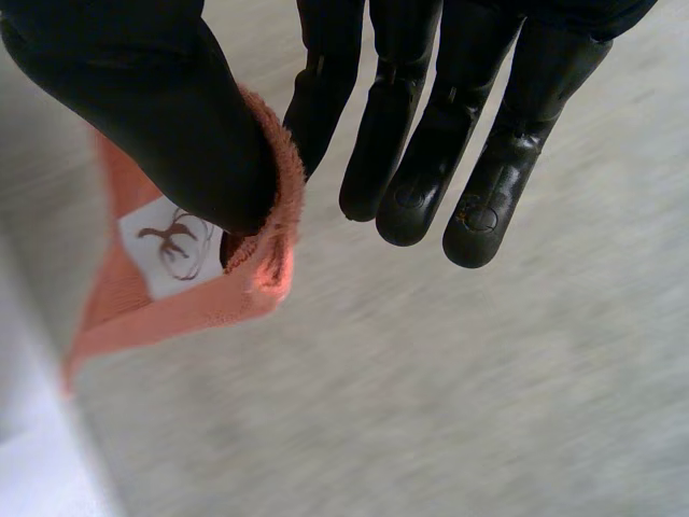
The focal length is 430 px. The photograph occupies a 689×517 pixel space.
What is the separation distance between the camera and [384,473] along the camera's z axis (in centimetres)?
51.6

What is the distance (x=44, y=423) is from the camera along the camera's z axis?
44.8 cm

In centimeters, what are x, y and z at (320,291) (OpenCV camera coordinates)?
(-2.6, 4.5, 53.2)

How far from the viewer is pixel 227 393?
1.717 ft

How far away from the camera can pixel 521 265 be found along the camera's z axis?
0.534 m

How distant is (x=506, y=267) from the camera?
0.534 meters

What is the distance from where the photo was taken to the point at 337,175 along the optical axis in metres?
0.543

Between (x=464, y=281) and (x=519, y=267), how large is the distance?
0.237 feet

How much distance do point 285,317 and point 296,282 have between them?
0.045 metres

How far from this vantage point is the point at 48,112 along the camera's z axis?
1.803 ft

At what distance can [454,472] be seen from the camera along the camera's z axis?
51.6 cm

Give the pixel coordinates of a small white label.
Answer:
(167, 253)

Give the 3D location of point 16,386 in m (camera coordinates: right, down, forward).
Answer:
(-0.336, 0.136, 0.436)

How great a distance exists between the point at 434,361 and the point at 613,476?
26.0cm

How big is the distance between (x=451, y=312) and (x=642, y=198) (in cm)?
28.8
